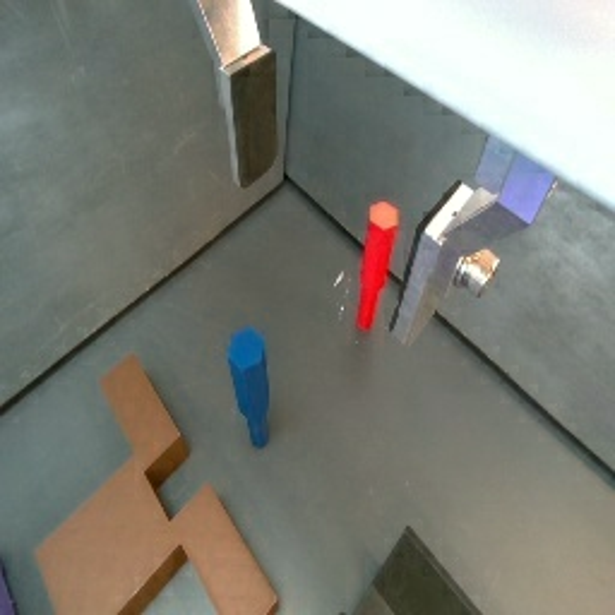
I'd like the distance from the camera to the spot at (140,380). In millimeters, please. No need to be exact.
Answer: Depth: 289 millimetres.
Next: the spot at (219,195) or the spot at (503,412), which is closer to the camera?
Answer: Going with the spot at (503,412).
Report the depth value at the spot at (474,491). In millimeters, please. No need to be exact.
Answer: Around 281 millimetres.
For this image, is the camera closer to the spot at (498,512) or not, when compared with the spot at (188,145)?
Answer: Yes
What's the as-the-crow-flies distance from the spot at (219,195) to the spot at (474,491) (millimeters)? No need to be exact.
Answer: About 310 millimetres.
How far is the spot at (582,556) from me, looking through this camera (millimeters)? No need to be exact.
Answer: 262 millimetres.
what is distance between the spot at (498,512) and the spot at (503,412)
In millimeters, please. No need to be exact.
Answer: Approximately 65 millimetres.
